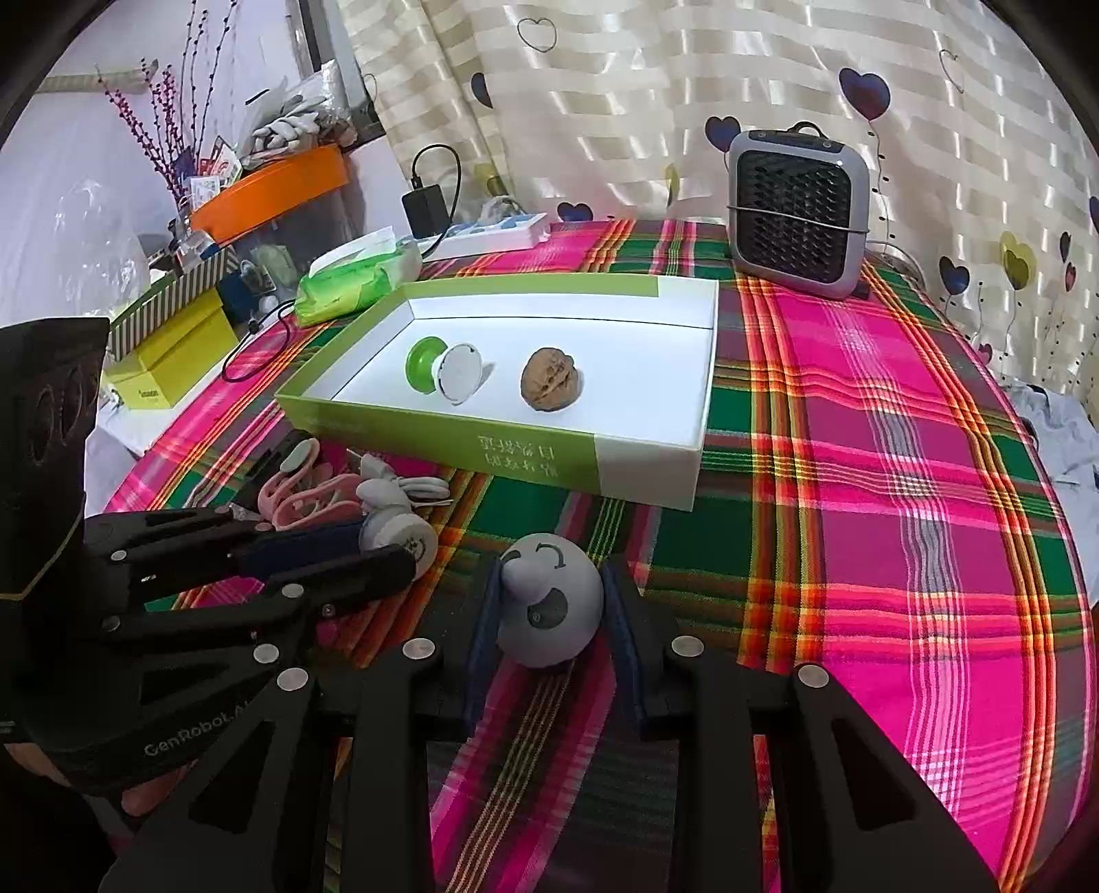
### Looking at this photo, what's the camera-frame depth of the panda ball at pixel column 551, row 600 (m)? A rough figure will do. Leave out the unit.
0.11

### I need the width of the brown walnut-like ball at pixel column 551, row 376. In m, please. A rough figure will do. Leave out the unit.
0.03

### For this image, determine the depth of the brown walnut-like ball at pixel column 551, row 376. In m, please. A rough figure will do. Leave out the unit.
0.20

